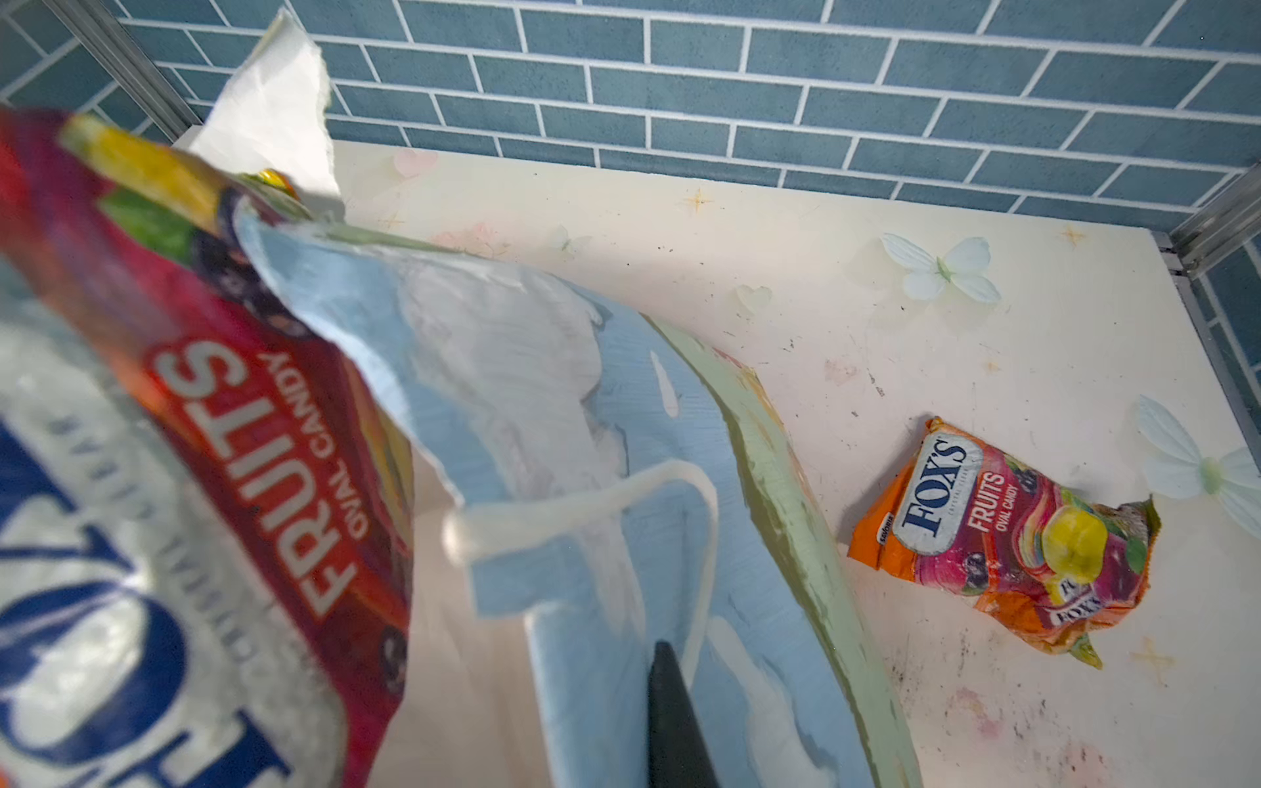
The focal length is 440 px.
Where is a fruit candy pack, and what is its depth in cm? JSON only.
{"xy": [974, 526], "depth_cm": 28.0}
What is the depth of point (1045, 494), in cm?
28.5
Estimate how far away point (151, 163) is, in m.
0.07
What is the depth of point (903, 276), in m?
0.43
